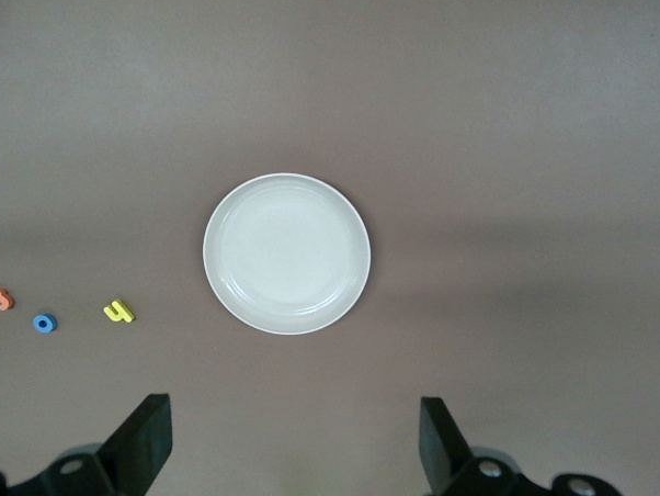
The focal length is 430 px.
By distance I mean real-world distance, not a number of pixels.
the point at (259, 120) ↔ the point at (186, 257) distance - 192 millimeters
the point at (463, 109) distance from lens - 482 millimeters
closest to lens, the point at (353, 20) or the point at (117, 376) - the point at (353, 20)
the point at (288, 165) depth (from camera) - 501 millimeters
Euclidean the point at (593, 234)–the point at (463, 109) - 224 millimeters
